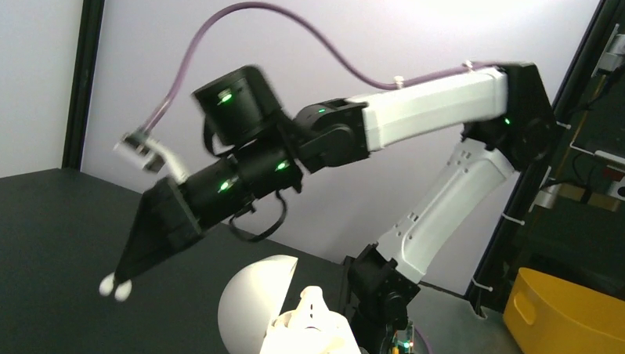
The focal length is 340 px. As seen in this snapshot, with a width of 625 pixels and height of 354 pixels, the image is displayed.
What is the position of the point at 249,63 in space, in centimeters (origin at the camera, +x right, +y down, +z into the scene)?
(-13.6, -24.5, 73.2)

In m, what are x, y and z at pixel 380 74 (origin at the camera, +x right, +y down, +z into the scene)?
(0.138, -0.208, 0.697)

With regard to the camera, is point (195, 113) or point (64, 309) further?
point (195, 113)

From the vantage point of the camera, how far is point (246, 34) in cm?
72.3

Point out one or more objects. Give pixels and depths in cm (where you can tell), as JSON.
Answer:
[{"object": "yellow bin", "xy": [578, 322]}, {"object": "white earbud", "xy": [124, 291], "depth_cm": 32.8}]

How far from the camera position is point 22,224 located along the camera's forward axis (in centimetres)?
53.7

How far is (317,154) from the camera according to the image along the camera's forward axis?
0.329 meters

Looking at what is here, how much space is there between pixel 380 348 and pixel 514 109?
0.333 metres

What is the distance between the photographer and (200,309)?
474mm

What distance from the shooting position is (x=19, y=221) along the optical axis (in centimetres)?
54.5

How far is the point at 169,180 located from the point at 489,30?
653mm

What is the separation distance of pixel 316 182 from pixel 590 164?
1.830ft

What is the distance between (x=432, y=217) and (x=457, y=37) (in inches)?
16.72

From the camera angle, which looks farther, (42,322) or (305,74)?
(305,74)

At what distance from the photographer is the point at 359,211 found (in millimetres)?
757

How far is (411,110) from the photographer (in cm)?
36.1

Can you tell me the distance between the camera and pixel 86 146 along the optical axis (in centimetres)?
82.2

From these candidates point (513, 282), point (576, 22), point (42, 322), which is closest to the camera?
point (42, 322)
